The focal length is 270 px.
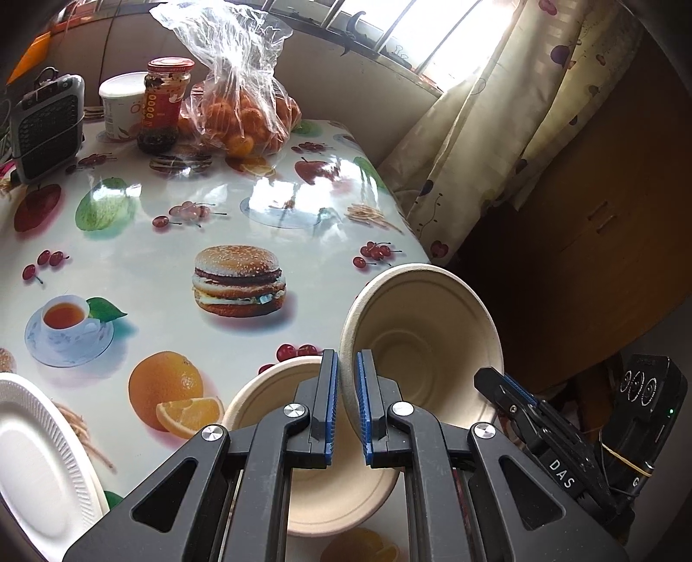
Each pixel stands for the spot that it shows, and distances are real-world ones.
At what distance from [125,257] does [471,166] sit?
600mm

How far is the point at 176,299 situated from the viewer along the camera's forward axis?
0.203 meters

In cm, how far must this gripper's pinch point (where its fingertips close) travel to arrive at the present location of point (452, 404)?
10.6

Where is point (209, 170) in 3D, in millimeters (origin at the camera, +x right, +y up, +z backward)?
(-182, 162, -301)

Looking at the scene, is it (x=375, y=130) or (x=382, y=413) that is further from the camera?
(x=375, y=130)

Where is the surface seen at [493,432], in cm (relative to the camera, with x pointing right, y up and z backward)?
(4.5, -4.3, -6.3)

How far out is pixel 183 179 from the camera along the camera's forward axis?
271 mm

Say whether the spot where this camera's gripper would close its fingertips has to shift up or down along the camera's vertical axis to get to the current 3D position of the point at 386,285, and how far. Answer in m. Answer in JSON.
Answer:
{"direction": "up", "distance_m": 0.037}

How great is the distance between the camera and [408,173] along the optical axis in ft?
2.265

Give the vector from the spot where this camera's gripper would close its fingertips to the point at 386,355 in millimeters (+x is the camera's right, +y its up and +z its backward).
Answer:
(31, -13, -57)

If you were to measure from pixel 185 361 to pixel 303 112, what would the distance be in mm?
600

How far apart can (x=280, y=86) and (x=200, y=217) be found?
11.31 inches

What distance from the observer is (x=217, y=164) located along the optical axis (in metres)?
0.312

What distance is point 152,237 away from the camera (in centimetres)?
21.7

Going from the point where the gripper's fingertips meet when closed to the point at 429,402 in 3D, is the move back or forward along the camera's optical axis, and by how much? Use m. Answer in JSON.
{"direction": "forward", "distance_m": 0.055}

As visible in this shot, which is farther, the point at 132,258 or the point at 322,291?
the point at 322,291

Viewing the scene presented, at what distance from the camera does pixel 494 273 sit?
876 mm

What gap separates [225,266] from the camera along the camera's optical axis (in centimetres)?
24.5

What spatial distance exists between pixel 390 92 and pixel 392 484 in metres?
0.766

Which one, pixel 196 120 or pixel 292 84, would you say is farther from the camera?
pixel 292 84

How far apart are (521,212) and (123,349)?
1082 millimetres

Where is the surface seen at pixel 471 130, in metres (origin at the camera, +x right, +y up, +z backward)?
(0.262, 0.328, -0.427)

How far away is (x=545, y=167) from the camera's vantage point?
0.662 metres

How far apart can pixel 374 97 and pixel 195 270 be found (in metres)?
0.615

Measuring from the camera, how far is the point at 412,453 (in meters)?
0.063

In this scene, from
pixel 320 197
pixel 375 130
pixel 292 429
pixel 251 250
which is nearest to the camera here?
pixel 292 429

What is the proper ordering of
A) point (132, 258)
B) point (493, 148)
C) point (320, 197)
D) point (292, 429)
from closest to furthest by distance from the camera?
point (292, 429), point (132, 258), point (320, 197), point (493, 148)
